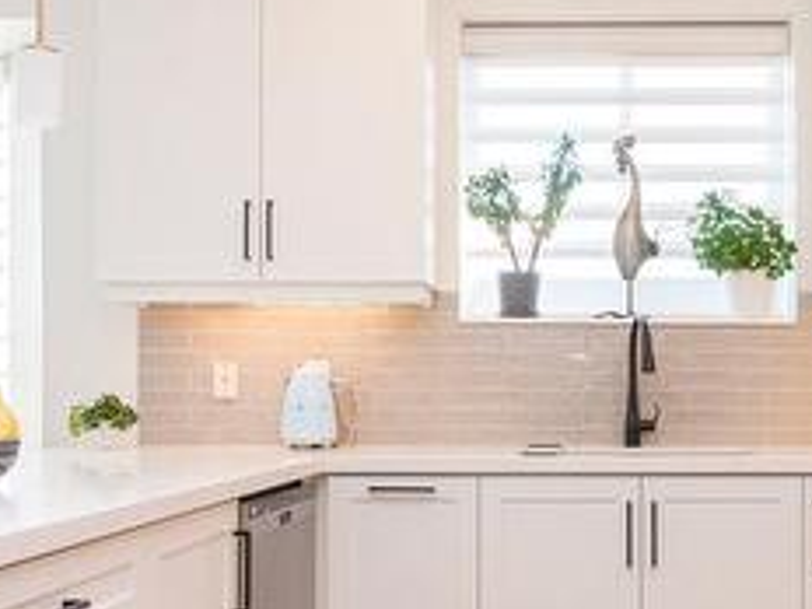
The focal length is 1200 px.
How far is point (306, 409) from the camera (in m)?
3.396
